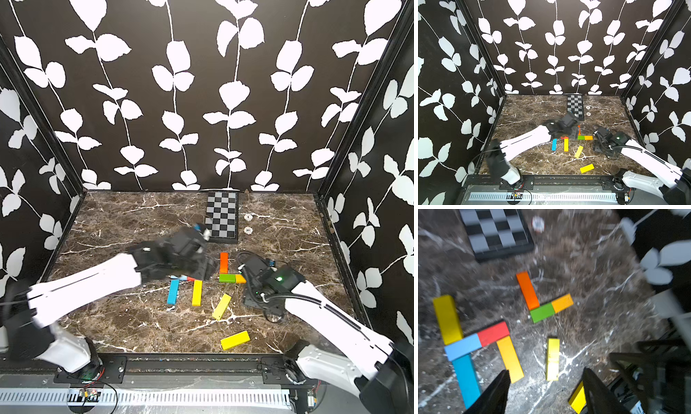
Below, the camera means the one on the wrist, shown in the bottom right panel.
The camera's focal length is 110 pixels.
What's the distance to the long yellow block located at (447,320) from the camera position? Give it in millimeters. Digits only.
212
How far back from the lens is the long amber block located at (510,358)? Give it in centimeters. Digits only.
24.5
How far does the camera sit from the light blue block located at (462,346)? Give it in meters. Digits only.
0.215
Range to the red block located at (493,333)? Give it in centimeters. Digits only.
23.8
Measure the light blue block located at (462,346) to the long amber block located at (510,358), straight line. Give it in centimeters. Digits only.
9.6
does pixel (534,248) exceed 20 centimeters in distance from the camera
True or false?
True
